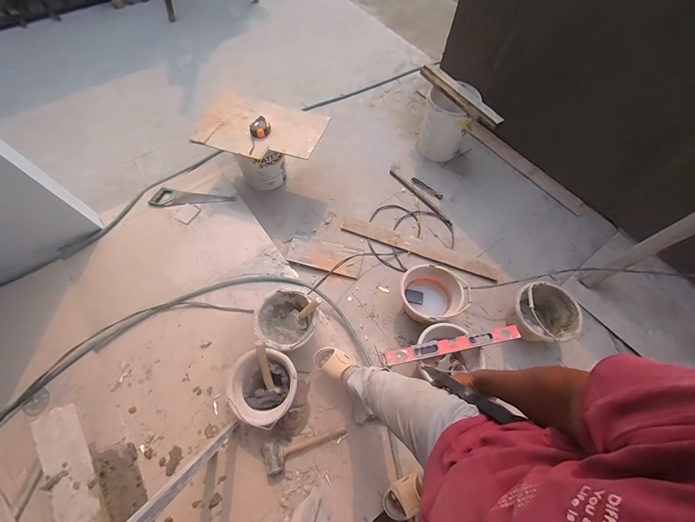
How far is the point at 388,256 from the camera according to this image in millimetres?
1587

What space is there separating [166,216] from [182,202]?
113mm

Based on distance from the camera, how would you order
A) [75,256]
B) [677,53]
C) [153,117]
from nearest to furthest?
[677,53] < [75,256] < [153,117]

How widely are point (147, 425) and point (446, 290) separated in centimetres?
135.7

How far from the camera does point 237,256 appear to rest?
4.798 ft

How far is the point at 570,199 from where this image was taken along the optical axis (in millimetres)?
1776

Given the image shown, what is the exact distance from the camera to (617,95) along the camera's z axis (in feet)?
4.007

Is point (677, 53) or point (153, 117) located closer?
point (677, 53)

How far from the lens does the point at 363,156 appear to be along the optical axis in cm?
189.1

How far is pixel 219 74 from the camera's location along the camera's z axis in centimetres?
209.4

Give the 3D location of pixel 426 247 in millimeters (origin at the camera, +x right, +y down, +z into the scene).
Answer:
(432, -73, 1609)

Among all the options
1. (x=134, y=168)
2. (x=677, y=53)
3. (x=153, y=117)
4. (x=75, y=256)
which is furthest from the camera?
(x=153, y=117)

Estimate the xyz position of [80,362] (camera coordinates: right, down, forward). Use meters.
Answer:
(-1.103, 0.417, 1.222)

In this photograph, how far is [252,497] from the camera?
42.06 inches

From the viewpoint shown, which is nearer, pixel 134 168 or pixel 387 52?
pixel 134 168

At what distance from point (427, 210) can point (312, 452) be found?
1.319m

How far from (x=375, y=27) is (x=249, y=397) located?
99.99 inches

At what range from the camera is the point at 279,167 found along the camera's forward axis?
5.554 ft

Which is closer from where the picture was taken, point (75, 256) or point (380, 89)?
point (75, 256)

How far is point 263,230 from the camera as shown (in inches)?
60.09

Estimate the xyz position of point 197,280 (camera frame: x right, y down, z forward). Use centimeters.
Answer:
(-71.3, 9.3, 141.2)

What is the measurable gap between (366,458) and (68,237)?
1.697m

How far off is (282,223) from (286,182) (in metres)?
0.284
